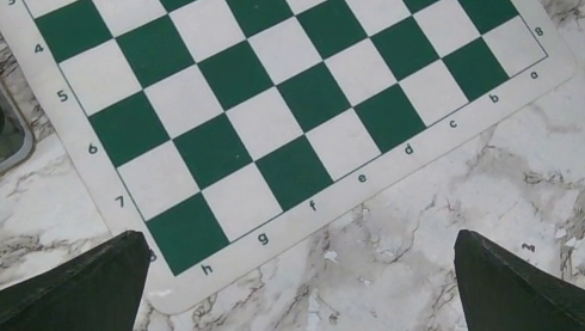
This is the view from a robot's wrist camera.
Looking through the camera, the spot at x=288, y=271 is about 313mm away.
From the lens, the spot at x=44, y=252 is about 303mm away.
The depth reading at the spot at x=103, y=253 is 124mm.
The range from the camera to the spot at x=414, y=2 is 363mm.
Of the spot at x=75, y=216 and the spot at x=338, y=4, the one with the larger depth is the spot at x=338, y=4.
